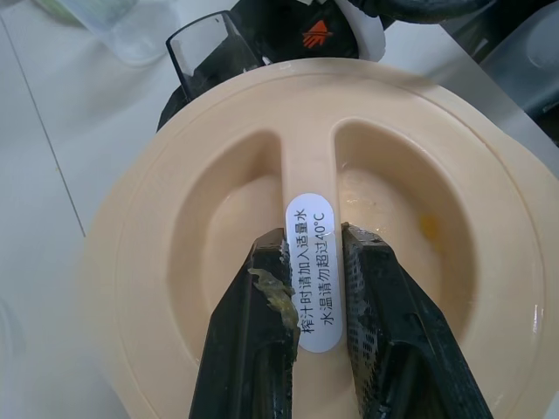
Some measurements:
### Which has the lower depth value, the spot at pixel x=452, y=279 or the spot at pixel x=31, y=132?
spot at pixel x=452, y=279

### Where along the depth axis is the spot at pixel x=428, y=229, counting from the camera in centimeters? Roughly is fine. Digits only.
11

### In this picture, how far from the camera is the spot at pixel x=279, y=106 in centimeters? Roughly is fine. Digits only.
11

